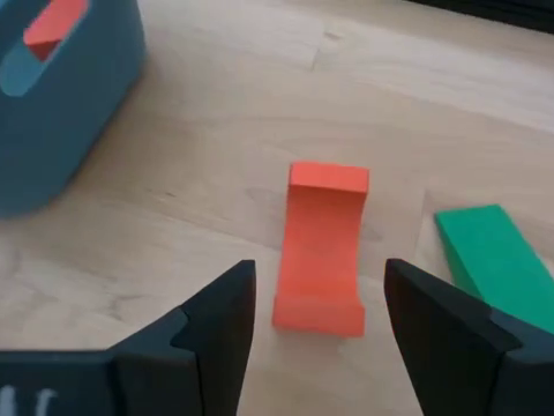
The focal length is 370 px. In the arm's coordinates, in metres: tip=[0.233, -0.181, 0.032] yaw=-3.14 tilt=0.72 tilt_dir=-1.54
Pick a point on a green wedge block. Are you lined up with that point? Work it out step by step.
Green wedge block: pixel (507, 272)
Spot straight below the gripper: (313, 289)
Error right in the image ≈ 0.072 m
Error up in the image ≈ 0.006 m
Image right, in the arm's axes = (cos(yaw), sin(yaw)) = (cos(-3.14), sin(-3.14)) = (-1.000, -0.002)
Image up, in the arm's axes = (-sin(yaw), cos(yaw)) = (0.002, -1.000)
Move = error right × image right + error up × image up = 0.072 × (-1.000, -0.002) + 0.006 × (0.002, -1.000) = (-0.072, -0.006) m
New position = tip + move = (0.233, -0.181) + (-0.072, -0.006) = (0.161, -0.187) m
Length of the move = √((-0.072)² + (-0.006)²) = 0.072 m
Lined up (within 0.02 m)? 0.072 ≥ 0.02, so no
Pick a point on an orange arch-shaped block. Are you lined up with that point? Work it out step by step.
Orange arch-shaped block: pixel (321, 245)
Spot straight below the gripper: (313, 289)
Error right in the image ≈ 0.004 m
Error up in the image ≈ 0.017 m
Image right, in the arm's axes = (cos(yaw), sin(yaw)) = (cos(-3.14), sin(-3.14)) = (-1.000, -0.002)
Image up, in the arm's axes = (-sin(yaw), cos(yaw)) = (0.002, -1.000)
Move = error right × image right + error up × image up = 0.004 × (-1.000, -0.002) + 0.017 × (0.002, -1.000) = (-0.004, -0.017) m
New position = tip + move = (0.233, -0.181) + (-0.004, -0.017) = (0.229, -0.198) m
Length of the move = √((-0.004)² + (-0.017)²) = 0.017 m
Lined up (within 0.02 m)? 0.017 < 0.02, so yes
